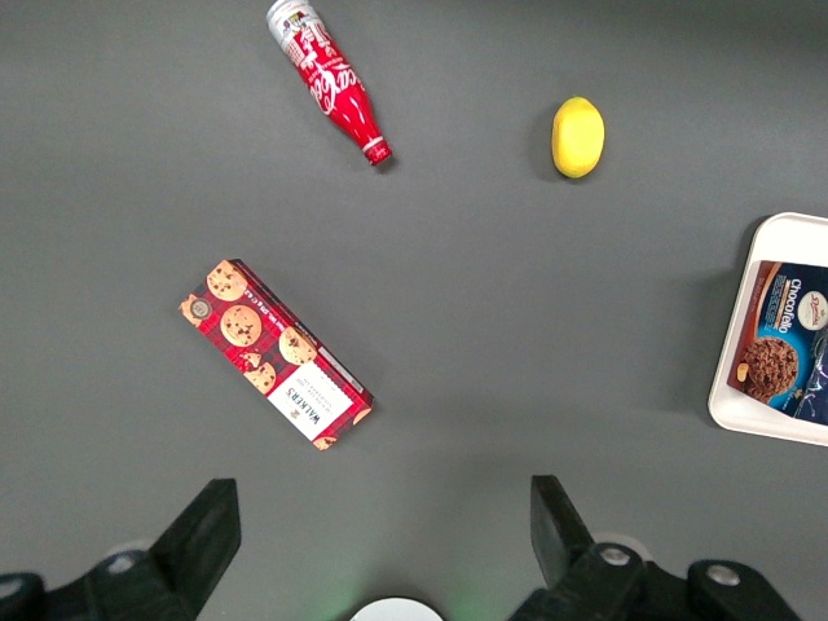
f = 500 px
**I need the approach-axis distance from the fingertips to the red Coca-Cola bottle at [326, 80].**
approximately 0.367 metres

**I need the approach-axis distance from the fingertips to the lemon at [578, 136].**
approximately 0.373 metres

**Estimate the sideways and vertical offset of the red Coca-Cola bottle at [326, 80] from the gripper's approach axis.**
0.075 metres to the left and 0.226 metres up

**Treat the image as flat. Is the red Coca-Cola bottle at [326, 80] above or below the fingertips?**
above

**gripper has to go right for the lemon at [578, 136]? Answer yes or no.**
yes

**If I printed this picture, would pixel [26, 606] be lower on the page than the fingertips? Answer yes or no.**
yes

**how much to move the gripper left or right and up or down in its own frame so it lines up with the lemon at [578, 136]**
0.177 metres to the right and 0.175 metres up

